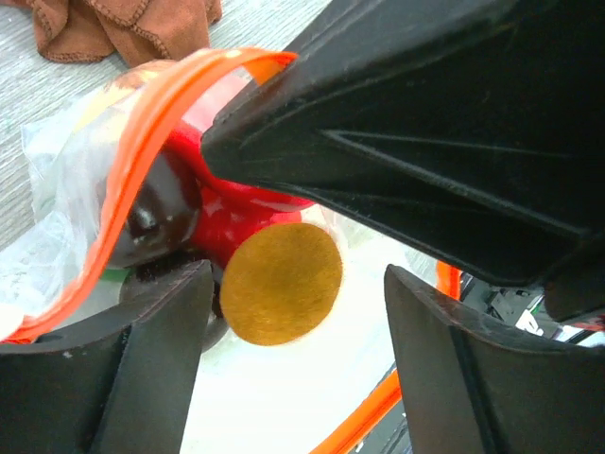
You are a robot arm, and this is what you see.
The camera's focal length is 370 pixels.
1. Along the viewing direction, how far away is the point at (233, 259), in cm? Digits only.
16.8
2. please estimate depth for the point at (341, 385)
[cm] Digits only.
32.8
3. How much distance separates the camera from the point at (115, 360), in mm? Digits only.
73
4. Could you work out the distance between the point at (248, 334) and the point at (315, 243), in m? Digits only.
0.055
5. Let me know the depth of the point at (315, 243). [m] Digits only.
0.180
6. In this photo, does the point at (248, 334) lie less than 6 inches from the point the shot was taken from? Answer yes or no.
No
